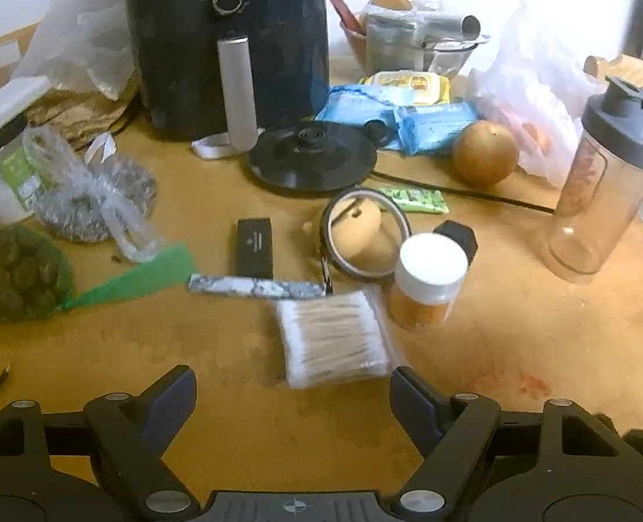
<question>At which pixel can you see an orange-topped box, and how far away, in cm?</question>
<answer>Can't see any orange-topped box.</answer>
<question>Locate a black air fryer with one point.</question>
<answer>(228, 24)</answer>
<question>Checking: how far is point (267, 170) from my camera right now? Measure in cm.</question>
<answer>46cm.</answer>
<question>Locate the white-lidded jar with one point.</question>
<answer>(428, 281)</answer>
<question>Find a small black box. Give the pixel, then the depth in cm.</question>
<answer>(253, 245), 39cm</answer>
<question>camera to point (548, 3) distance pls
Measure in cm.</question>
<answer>80cm.</answer>
